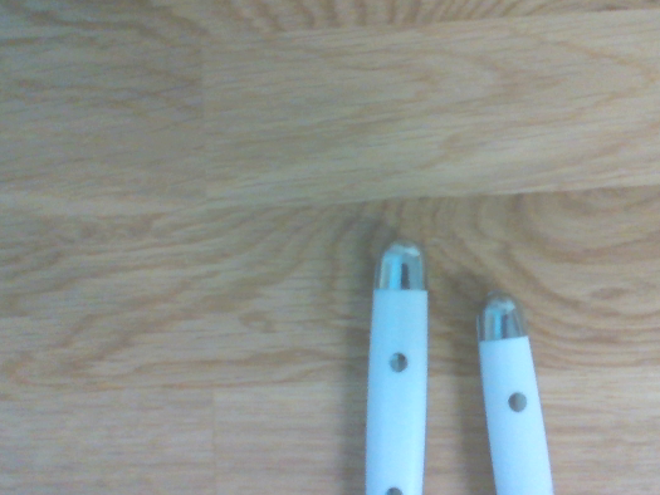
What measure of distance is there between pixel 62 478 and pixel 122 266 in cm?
6.2

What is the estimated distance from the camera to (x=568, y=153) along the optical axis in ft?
0.716

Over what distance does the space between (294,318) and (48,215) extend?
0.078 m

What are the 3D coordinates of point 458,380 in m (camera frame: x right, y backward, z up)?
(0.036, -0.215, -0.038)

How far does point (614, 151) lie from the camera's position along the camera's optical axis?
0.218 metres

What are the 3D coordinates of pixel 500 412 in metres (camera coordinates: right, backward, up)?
(0.045, -0.201, -0.044)

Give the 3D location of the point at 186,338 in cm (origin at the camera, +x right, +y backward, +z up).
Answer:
(-4.1, -21.9, -2.6)

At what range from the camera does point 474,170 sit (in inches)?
8.62

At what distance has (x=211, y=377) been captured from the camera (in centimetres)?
21.8

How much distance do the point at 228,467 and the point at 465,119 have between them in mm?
120

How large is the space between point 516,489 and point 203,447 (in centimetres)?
8.7

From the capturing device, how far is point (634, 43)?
22.0cm

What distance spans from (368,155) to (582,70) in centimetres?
6.6

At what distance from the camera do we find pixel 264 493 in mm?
215

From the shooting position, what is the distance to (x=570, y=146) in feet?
0.716

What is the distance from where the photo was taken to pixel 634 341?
0.214 meters

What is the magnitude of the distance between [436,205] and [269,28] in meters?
0.071

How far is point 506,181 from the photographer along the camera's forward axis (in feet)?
0.717
